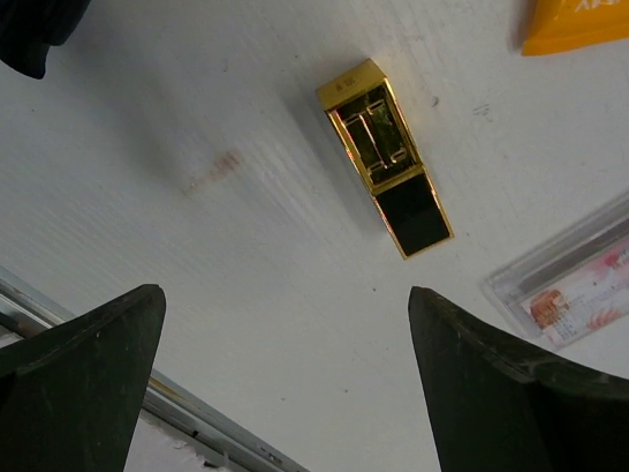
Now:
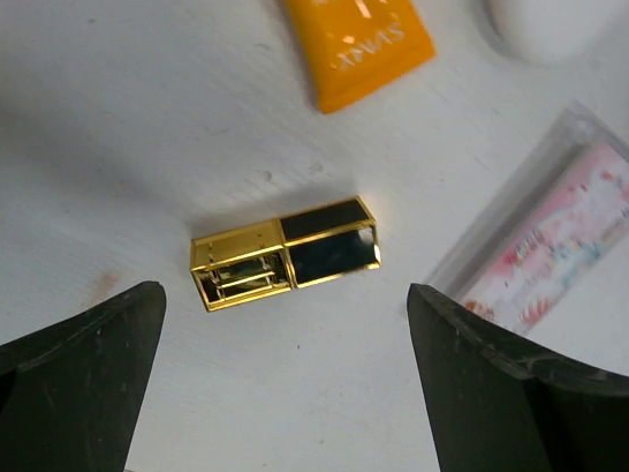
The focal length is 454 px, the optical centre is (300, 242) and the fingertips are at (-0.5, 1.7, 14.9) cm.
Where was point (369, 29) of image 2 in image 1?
out of view
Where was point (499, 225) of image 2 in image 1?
[615, 224]
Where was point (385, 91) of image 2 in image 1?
[587, 52]
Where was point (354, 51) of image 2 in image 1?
out of view
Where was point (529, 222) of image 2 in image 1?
out of view
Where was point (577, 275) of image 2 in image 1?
out of view
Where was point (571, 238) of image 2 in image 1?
out of view
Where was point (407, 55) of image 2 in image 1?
out of view
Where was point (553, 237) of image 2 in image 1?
out of view
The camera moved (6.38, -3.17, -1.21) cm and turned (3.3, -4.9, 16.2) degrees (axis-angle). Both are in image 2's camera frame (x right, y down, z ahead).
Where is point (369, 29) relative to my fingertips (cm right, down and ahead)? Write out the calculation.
In image 1: out of view, so can't triangulate
Estimated depth ~ 14.9 cm
Right of the camera = (x - centre x) * depth / focal length = (369 - 300) * 14.9 / 454 = 2.3 cm
Down from the camera = (y - centre y) * depth / focal length = (29 - 242) * 14.9 / 454 = -7.0 cm
Offset = (right, down, depth) - fingertips = (2.3, -7.0, 14.9) - (-0.5, 1.7, 14.9) = (2.8, -8.7, 0.0) cm
If I closed now, would that point be between the fingertips? no
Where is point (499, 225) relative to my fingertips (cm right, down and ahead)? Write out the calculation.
In image 1: (615, 224)
Lens distortion: small
Corrected for the turn = (615, 224) rotated by (-3.3, 4.9, -16.2) degrees = (658, 152)
Shift in x = 658 - 499 = 159 px
Pixels from centre = 658 - 300 = 358 px
Depth = (focal length * move right - pixels from centre * move ahead) / shift = (454 * 6.38 - 358 * (-1.21)) / 159 = (2896.52 - (-433.18)) / 159 = 3329.7 / 159 = 20.9 cm
Right of the camera = (x - centre x) * depth / focal length = (499 - 300) * 20.9 / 454 = 9.2 cm
Down from the camera = (y - centre y) * depth / focal length = (225 - 242) * 20.9 / 454 = -0.8 cm
Offset = (right, down, depth) - fingertips = (9.2, -0.8, 20.9) - (-0.5, 1.7, 14.9) = (9.7, -2.5, 6.0) cm
If I closed now, would that point be between the fingertips? no
